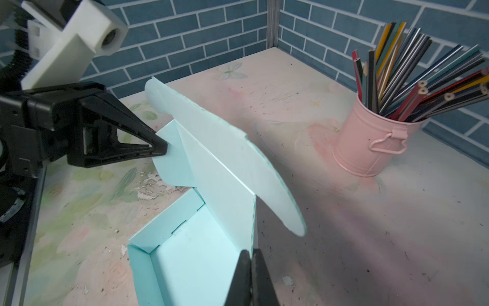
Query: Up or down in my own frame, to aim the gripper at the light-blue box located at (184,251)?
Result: down
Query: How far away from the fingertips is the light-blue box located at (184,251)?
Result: approx. 19.1 centimetres
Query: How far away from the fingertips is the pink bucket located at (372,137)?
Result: approx. 25.2 centimetres
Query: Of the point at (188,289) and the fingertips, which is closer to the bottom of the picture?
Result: the point at (188,289)
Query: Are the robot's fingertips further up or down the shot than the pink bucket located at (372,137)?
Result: down
